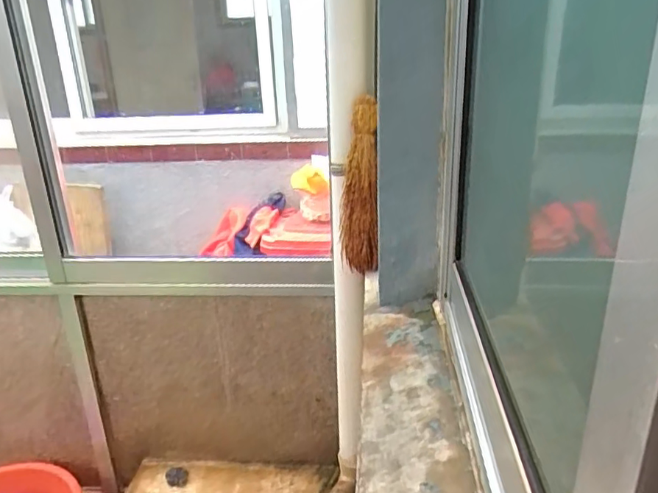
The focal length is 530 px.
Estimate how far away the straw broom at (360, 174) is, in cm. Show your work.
Edges: (359, 95), (359, 273)
Real size ≈ 34.4 cm
Apparent size = 273 - 95 = 178 px
Distance from the camera = focal length * real size / apparent size = 530 * 34.4 / 178 = 102.4 cm
